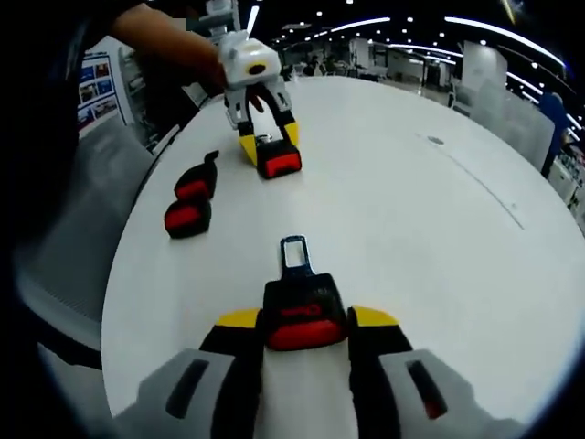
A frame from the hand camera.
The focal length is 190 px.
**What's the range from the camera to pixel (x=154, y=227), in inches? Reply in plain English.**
It's roughly 8.1 inches from the lens.

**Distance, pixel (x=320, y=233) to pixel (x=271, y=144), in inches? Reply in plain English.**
About 6.2 inches.

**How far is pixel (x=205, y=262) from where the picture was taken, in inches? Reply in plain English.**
Pixel (x=205, y=262) sits about 6.5 inches away.

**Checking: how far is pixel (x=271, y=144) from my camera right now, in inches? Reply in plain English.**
Its depth is about 10.1 inches.

